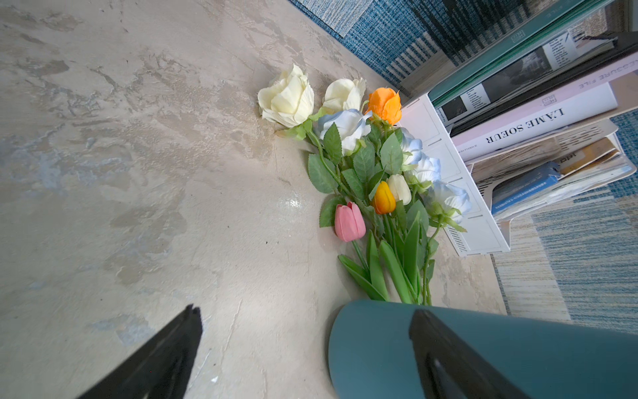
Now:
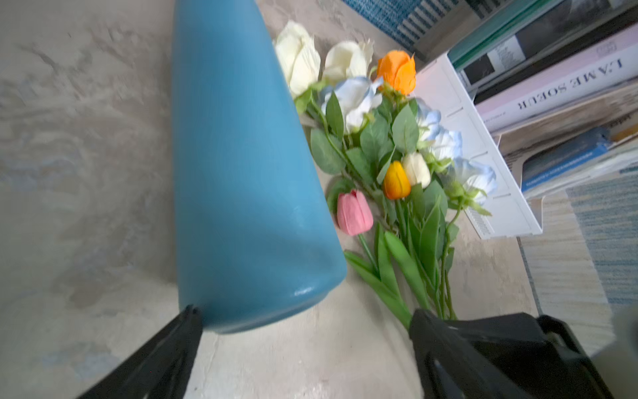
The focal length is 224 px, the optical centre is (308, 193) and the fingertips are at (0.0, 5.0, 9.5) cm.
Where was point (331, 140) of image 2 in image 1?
[325, 163]
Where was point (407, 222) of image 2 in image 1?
[393, 234]
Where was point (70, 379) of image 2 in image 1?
[115, 344]
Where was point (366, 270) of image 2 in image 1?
[358, 273]
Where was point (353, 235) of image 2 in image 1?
[347, 241]
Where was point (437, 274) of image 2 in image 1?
[419, 282]
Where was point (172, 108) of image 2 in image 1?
[202, 124]
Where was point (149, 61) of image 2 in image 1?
[186, 85]
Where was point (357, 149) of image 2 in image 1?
[350, 169]
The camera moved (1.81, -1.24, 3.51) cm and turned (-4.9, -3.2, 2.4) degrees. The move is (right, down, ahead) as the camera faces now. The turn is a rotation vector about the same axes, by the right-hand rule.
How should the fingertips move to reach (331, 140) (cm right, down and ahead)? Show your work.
Match in image 1: (325, 163)
Lens distortion: small
Corrected for the turn = (325, 163) rotated by (4.9, 3.2, -2.4) degrees = (336, 142)
Shift in x = 336 - 331 = 5 px, too small to triangulate
Estimated depth ≈ 24.9 cm
Right of the camera ≈ 2.5 cm
Down from the camera ≈ -5.6 cm
From the fingertips = (right, down, depth) - fingertips = (2.5, -5.6, 24.9) - (0.0, 5.0, 9.5) = (2.5, -10.6, 15.4) cm
Between the fingers? no
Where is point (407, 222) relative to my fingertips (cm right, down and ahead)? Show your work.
Match in image 1: (393, 234)
Lens distortion: small, but non-square pixels can throw off triangulation
Estimated depth ≈ 27.4 cm
Right of the camera ≈ 12.1 cm
Down from the camera ≈ 3.3 cm
From the fingertips = (right, down, depth) - fingertips = (12.1, 3.3, 27.4) - (0.0, 5.0, 9.5) = (12.1, -1.7, 17.9) cm
Between the fingers? no
